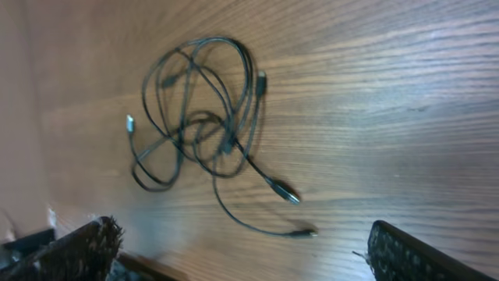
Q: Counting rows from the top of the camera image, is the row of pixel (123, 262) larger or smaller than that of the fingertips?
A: Larger.
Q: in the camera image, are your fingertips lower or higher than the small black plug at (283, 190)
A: Lower.
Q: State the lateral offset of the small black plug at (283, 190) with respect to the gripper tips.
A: Right 4.5 centimetres.
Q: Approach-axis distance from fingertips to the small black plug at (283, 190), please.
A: 19.8 centimetres.
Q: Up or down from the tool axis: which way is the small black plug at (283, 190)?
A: Down.
